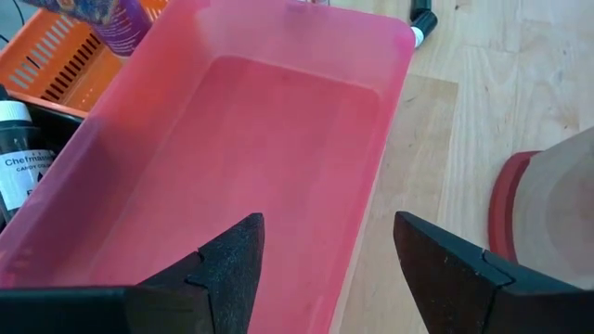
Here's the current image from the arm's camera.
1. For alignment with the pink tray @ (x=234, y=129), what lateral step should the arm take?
0.067 m to the left
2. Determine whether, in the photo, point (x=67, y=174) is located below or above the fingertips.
above
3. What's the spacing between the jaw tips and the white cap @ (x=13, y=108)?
0.235 m
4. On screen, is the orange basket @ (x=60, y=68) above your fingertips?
yes
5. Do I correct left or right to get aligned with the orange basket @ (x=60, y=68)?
left
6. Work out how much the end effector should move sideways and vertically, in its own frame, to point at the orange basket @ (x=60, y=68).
0.227 m to the left, then 0.051 m up
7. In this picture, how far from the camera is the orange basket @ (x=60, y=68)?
0.268 m
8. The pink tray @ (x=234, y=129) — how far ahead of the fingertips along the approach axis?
0.157 m
